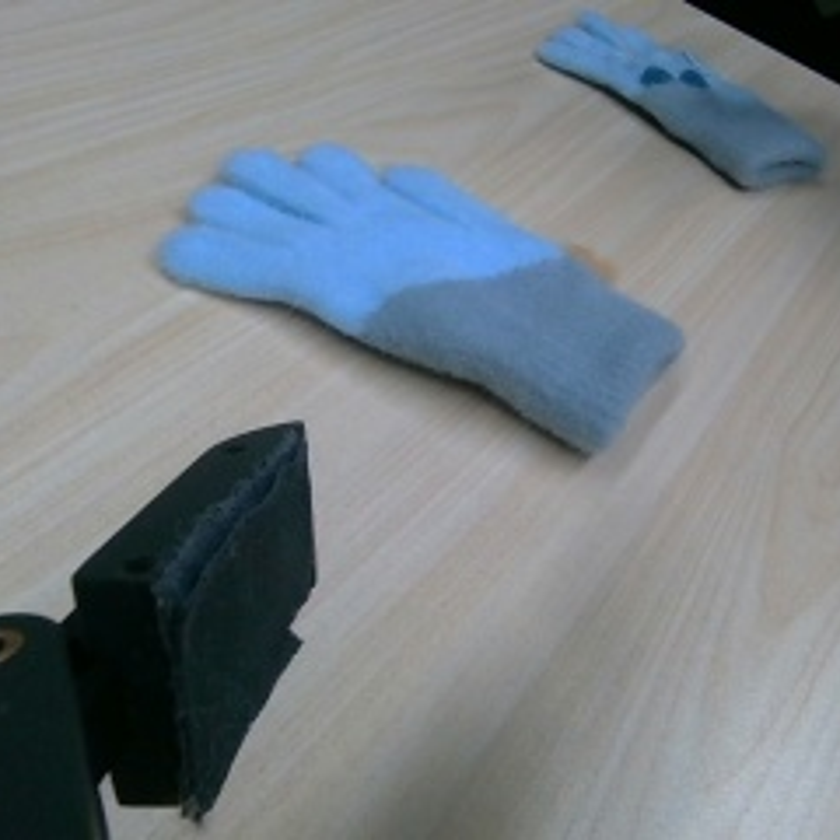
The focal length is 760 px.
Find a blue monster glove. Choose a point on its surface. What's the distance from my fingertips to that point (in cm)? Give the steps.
Where the fingertips would meet: at (593, 470), depth ≈ 11.4 cm
Blue monster glove: at (330, 236), depth ≈ 20.2 cm
Forward = object depth - fingertip depth = 20.2 - 11.4 = 8.8 cm
Right of the fingertips ≈ -6.2 cm
Down from the fingertips ≈ -5.6 cm
Straight-line distance = √(forward² + right² + down²) = √(8.8² + (-6.2)² + (-5.6)²) = 12.1 cm
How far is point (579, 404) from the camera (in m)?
0.178
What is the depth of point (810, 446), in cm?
21.6
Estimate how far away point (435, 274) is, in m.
0.200
